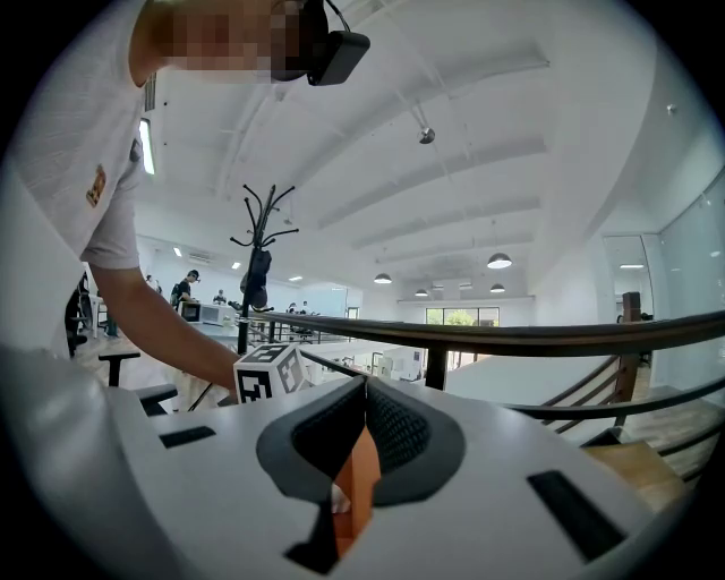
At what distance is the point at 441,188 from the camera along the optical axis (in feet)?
10.896

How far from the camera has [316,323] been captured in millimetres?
864

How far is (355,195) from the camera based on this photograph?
394.0 cm

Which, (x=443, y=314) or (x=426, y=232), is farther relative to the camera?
(x=443, y=314)

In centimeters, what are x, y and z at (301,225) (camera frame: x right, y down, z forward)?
(-207.4, -209.8, 528.3)

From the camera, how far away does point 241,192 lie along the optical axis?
3.212 meters

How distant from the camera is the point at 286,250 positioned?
5.676 meters

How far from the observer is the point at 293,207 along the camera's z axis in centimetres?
435.9

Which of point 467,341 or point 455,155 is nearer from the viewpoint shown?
point 467,341

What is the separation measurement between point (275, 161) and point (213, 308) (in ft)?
9.574

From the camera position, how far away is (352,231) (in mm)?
5562

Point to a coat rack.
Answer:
[245,297]

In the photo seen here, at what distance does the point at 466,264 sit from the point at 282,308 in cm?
740.6

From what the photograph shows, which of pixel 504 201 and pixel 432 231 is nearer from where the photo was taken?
pixel 504 201

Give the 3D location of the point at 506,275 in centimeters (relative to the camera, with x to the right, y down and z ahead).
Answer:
(561.9, -55.1, 568.0)

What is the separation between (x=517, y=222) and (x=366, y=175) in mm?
4125

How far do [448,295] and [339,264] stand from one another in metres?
4.658

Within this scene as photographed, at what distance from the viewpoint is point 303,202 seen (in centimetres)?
412.3
